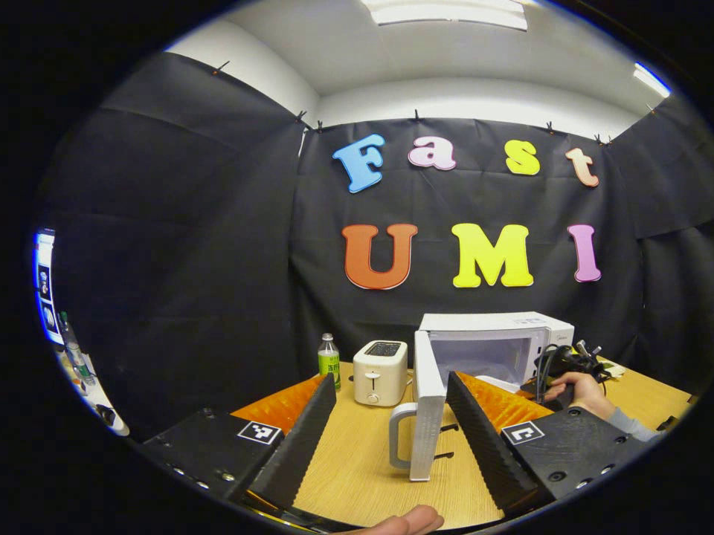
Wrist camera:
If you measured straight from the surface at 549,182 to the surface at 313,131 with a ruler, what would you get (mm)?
1235 millimeters
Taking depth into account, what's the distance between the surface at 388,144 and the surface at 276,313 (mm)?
991 millimeters
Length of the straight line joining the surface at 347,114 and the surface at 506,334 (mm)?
1821 millimeters
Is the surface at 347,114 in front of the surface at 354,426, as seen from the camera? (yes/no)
No
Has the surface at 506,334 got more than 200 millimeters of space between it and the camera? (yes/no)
Yes
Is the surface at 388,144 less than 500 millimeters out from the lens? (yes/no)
No
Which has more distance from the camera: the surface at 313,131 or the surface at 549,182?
The surface at 313,131
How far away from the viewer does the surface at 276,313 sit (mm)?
899 millimeters
